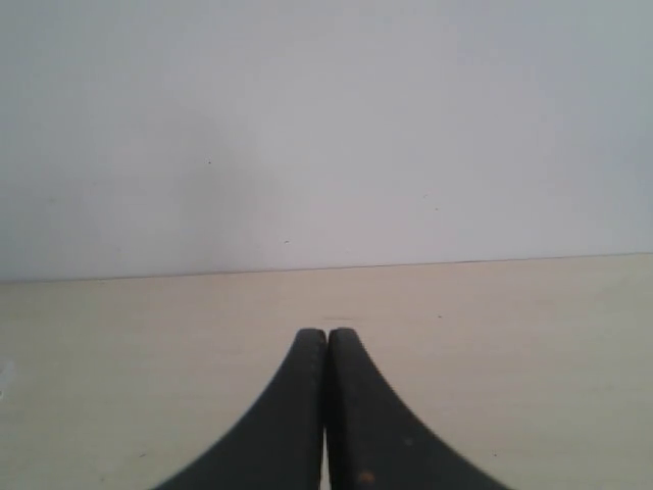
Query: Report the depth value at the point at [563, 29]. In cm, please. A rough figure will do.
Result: 57cm, roughly.
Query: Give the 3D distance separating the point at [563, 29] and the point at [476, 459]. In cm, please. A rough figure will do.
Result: ~46cm
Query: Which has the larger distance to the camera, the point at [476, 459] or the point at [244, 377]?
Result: The point at [244, 377] sits farther back.
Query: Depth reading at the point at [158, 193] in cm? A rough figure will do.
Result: It's roughly 69cm from the lens.
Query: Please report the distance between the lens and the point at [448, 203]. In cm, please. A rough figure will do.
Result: It's about 66cm away.
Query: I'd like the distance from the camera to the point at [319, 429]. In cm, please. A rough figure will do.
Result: 8cm, roughly.
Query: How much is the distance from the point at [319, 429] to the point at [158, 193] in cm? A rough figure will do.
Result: Estimated: 65cm.
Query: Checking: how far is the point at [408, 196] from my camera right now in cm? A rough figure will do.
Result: I'd say 66cm.
